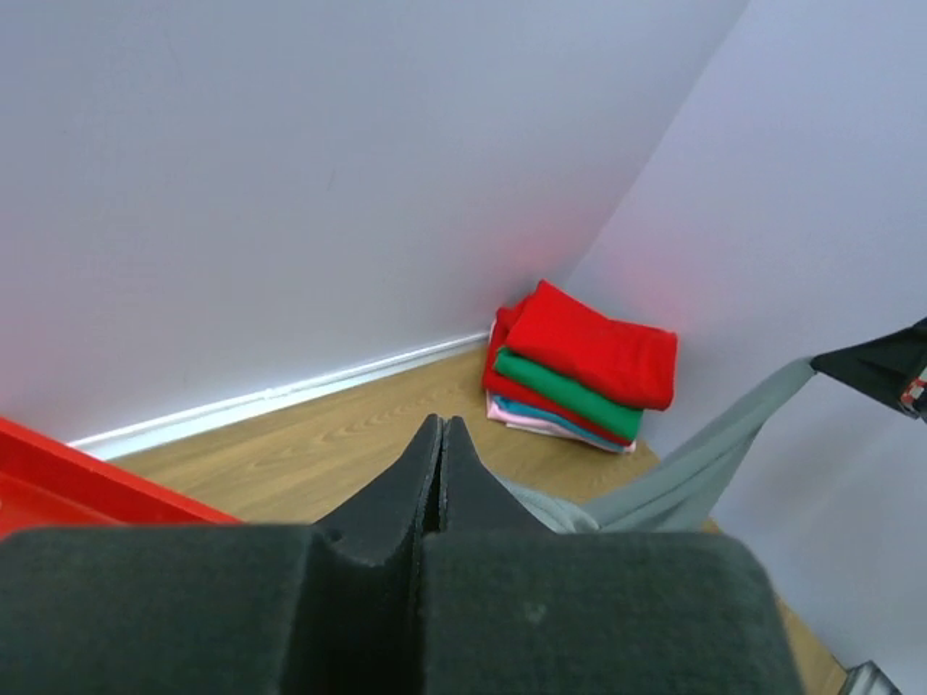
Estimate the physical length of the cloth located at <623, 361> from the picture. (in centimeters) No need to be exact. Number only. 24
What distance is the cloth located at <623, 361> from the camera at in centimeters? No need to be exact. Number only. 83
